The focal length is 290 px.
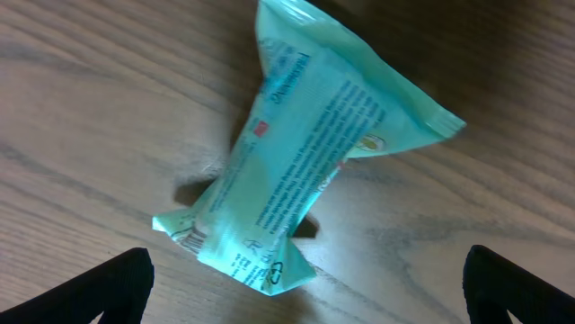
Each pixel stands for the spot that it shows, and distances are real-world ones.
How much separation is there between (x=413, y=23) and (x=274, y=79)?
6.8 cm

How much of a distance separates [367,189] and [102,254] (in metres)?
0.158

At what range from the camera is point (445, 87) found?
0.127 meters

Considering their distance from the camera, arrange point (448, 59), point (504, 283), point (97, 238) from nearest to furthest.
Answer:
1. point (504, 283)
2. point (448, 59)
3. point (97, 238)

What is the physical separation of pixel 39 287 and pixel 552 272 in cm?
29.9

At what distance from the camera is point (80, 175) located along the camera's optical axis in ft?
0.514

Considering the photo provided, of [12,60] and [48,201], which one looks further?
[48,201]

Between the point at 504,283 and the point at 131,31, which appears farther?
the point at 131,31

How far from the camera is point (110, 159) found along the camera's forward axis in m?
0.152

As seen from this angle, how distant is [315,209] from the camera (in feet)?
0.493

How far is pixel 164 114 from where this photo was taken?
5.59 inches

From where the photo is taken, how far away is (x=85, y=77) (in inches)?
5.50

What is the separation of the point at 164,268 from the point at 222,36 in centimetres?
13.3

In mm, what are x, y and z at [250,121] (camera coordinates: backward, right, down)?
(-99, -13, -14)

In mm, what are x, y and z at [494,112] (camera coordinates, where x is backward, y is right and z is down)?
(-128, 91, -22)

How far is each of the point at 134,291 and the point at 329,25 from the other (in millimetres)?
109

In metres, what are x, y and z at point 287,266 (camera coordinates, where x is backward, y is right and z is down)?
(-0.129, -0.001, 0.046)

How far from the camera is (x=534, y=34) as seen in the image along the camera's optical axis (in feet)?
0.386

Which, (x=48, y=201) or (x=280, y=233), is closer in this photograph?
(x=280, y=233)

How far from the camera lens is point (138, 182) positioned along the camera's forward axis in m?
0.155

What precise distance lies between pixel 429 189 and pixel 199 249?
0.109m

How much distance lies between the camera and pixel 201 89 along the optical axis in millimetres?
137

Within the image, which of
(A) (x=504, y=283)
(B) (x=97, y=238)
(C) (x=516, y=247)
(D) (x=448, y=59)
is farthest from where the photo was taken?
(B) (x=97, y=238)
